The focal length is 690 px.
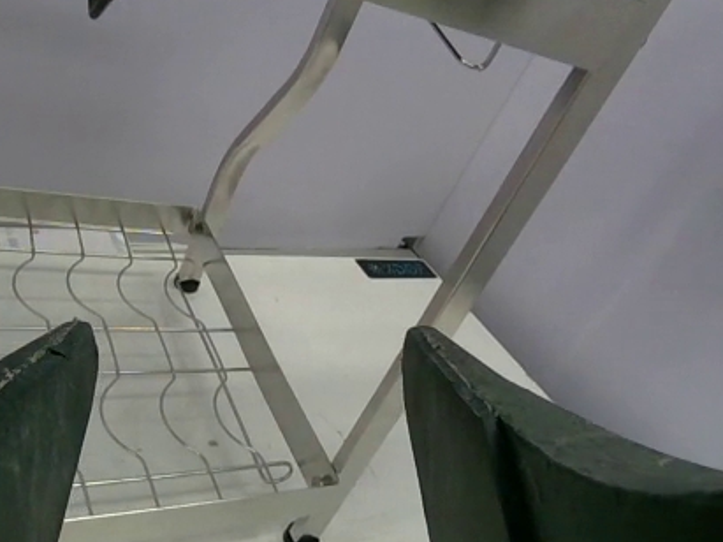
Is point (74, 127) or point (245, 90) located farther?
point (245, 90)

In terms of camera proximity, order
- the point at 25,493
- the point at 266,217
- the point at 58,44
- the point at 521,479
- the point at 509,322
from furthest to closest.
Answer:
the point at 509,322 → the point at 266,217 → the point at 58,44 → the point at 25,493 → the point at 521,479

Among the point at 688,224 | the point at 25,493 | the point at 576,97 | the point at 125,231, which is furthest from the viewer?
the point at 688,224

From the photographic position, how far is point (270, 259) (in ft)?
2.35

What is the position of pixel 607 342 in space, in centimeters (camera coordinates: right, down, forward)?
(24.7, 7.2, 73.9)

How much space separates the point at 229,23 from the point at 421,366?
0.52m

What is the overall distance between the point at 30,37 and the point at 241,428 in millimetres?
339

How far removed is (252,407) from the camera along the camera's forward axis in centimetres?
53.5

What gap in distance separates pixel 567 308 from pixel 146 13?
519 mm

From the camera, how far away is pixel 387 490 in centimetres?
53.2

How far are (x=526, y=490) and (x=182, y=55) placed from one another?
22.21 inches

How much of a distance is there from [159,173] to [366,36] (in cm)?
23.8

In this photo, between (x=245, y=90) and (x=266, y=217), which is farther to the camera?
(x=266, y=217)

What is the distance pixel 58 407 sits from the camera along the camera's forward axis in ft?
0.40

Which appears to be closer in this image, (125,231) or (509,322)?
(125,231)

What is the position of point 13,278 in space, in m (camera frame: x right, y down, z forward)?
(-0.275, 0.006, 0.516)

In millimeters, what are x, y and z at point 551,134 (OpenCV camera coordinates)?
(79, -58, 303)

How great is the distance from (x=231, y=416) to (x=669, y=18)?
556 mm

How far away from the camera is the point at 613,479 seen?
6.8 centimetres

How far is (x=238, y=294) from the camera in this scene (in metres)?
0.53

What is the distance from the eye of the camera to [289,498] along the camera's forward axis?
1.290 ft

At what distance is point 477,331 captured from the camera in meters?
0.79

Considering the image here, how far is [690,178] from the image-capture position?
0.68 metres
